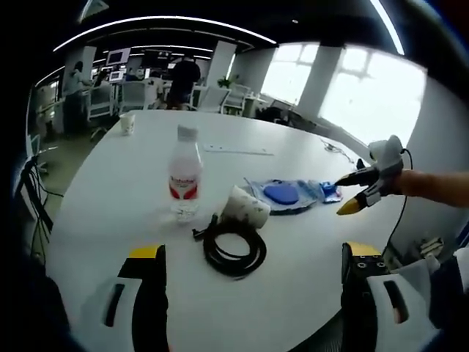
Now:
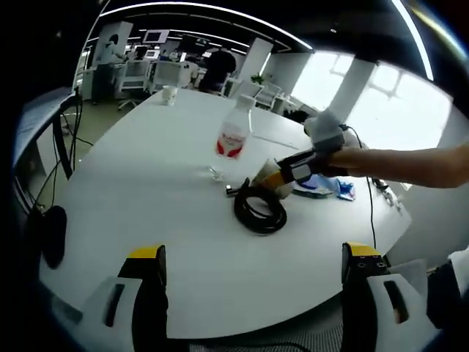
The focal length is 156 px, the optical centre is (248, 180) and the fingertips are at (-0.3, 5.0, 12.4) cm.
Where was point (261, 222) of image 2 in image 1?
[238, 263]
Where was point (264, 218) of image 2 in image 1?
[240, 259]
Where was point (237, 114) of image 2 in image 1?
[183, 149]
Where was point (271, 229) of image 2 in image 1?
[251, 268]
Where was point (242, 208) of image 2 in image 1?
[215, 252]
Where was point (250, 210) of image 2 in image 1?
[223, 253]
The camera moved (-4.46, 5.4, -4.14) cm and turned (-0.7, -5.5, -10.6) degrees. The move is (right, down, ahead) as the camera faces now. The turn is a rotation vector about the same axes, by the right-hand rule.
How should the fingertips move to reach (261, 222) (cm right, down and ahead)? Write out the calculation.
Same point in image 1: (238, 263)
Lens distortion: too large to triangulate
Estimated depth ≈ 26.9 cm
Right of the camera ≈ 2.4 cm
Down from the camera ≈ 7.4 cm
From the fingertips = (right, down, depth) - fingertips = (2.4, 7.4, 26.9) - (-0.3, 5.0, 12.4) = (2.7, 2.4, 14.5) cm
Would the fingertips close on that exact spot? no
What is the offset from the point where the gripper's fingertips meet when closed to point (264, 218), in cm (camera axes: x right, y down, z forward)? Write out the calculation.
Same point in image 1: (240, 259)
Lens distortion: too large to triangulate
Estimated depth ≈ 27.7 cm
Right of the camera ≈ 3.0 cm
Down from the camera ≈ 7.0 cm
From the fingertips = (right, down, depth) - fingertips = (3.0, 7.0, 27.7) - (-0.3, 5.0, 12.4) = (3.3, 2.0, 15.3) cm
Would the fingertips close on that exact spot? no
